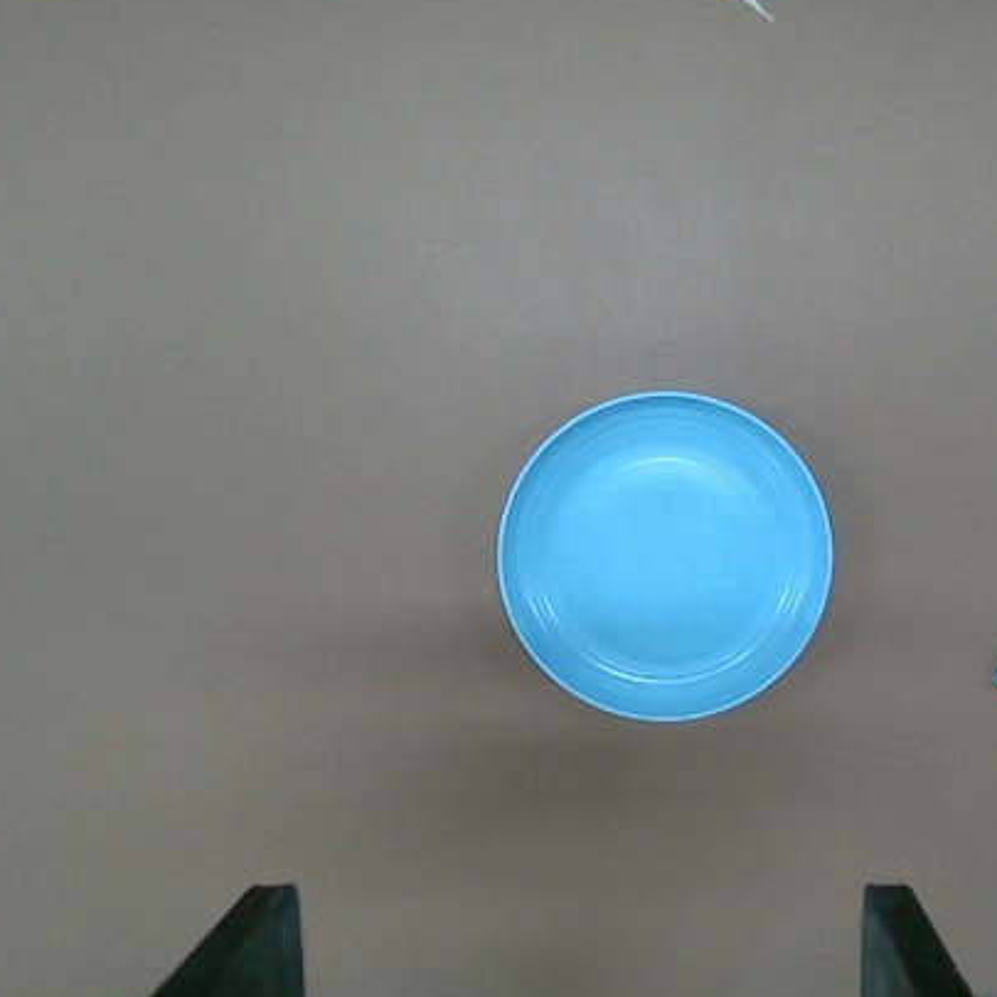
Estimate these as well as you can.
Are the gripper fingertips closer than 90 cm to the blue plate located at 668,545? yes
